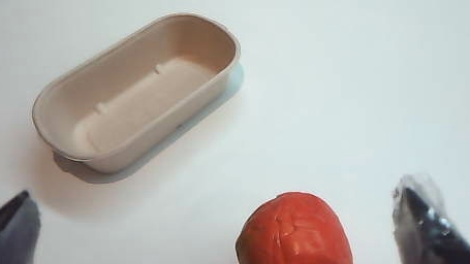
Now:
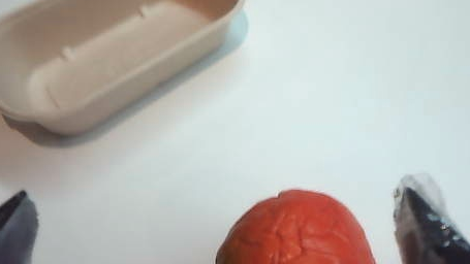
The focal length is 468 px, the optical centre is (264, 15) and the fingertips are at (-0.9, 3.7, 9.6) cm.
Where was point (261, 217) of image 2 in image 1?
[265, 211]
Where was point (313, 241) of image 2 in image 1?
[302, 222]
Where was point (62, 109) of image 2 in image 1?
[103, 152]
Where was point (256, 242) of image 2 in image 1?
[263, 227]
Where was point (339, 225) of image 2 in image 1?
[319, 211]
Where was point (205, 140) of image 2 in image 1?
[218, 168]
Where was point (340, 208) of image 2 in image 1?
[319, 201]
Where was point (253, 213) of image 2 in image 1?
[259, 210]
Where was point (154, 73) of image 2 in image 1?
[175, 118]
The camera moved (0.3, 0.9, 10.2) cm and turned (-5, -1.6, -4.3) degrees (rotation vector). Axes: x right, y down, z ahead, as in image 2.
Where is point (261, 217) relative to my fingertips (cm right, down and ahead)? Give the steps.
In image 1: (265, 211)
Lens distortion: small
With the camera's turn undone = (265, 211) rotated by (5, 1.6, 4.3) degrees = (265, 165)
Shift in y = 165 - 217 = -52 px
Pixels from centre = 165 - 15 = 150 px
Depth = (focal length · move down - pixels from centre · move ahead) / shift = (468 · 0.9 - 150 · 10.2) / (-52) = (421.2 - 1530) / (-52) = -1108.8 / (-52) = 21.3 cm
Right of the camera = (x - centre x) · depth / focal length = (261 - 264) · 21.3 / 468 = -0.1 cm
Down from the camera = (y - centre y) · depth / focal length = (217 - 15) · 21.3 / 468 = 9.2 cm
From the fingertips = (right, down, depth) - fingertips = (-0.1, 9.2, 21.3) - (-0.9, 3.7, 9.6) = (0.8, 5.5, 11.7) cm
Between the fingers? no
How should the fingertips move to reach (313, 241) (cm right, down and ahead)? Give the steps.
In image 1: (302, 222)
Lens distortion: small
With the camera's turn undone = (302, 222) rotated by (5, 1.6, 4.3) degrees = (300, 178)
Shift in y = 178 - 241 = -63 px
Pixels from centre = 178 - 15 = 163 px
Depth = (focal length · move down - pixels from centre · move ahead) / shift = (468 · 0.9 - 163 · 10.2) / (-63) = (421.2 - 1662.6) / (-63) = -1241.4 / (-63) = 19.7 cm
Right of the camera = (x - centre x) · depth / focal length = (313 - 264) · 19.7 / 468 = 2.1 cm
Down from the camera = (y - centre y) · depth / focal length = (241 - 15) · 19.7 / 468 = 9.5 cm
From the fingertips = (right, down, depth) - fingertips = (2.1, 9.5, 19.7) - (-0.9, 3.7, 9.6) = (3.0, 5.8, 10.1) cm
Between the fingers? no
